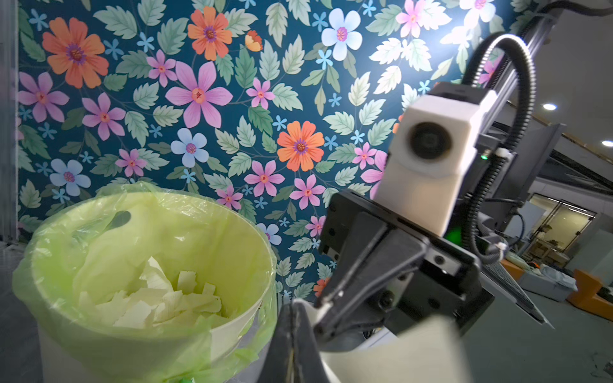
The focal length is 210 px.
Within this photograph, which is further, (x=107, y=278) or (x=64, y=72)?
(x=64, y=72)

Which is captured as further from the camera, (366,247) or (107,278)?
(107,278)

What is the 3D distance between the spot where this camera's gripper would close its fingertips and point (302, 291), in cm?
65.1

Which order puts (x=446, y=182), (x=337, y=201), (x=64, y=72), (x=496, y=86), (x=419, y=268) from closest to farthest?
(x=446, y=182)
(x=419, y=268)
(x=337, y=201)
(x=64, y=72)
(x=496, y=86)

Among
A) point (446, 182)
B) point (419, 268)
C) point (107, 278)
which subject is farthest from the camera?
point (107, 278)

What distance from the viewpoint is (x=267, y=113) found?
501mm

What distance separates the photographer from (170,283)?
0.426 meters

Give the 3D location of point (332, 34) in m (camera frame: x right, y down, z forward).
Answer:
(0.079, -0.317, 0.459)

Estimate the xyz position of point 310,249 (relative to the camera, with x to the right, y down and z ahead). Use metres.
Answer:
(0.042, 0.157, 0.644)

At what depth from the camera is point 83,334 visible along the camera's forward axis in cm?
16.5

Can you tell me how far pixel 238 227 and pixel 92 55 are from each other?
0.445m

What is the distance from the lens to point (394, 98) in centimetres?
51.4

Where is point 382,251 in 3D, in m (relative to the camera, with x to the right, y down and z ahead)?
(0.051, 0.032, 0.126)

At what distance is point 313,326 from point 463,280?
10.8 centimetres

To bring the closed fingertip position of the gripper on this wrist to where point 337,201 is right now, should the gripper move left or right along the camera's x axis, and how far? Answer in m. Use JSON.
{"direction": "right", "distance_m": 0.032}

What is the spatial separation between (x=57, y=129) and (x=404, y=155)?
0.695m

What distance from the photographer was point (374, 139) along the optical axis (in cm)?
54.5

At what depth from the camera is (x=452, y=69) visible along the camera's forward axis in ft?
1.650

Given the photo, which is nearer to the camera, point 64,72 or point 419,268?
point 419,268

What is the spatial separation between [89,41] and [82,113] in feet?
0.457

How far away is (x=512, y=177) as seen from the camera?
476mm

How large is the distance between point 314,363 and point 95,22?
640 mm

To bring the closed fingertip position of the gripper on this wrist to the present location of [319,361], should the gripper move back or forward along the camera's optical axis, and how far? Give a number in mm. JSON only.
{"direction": "back", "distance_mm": 33}

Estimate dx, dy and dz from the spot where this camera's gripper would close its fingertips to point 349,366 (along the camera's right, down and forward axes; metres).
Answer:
(0.026, 0.030, 0.010)

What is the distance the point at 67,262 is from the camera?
22.8 centimetres

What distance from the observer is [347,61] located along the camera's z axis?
478 millimetres

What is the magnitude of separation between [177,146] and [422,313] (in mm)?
548
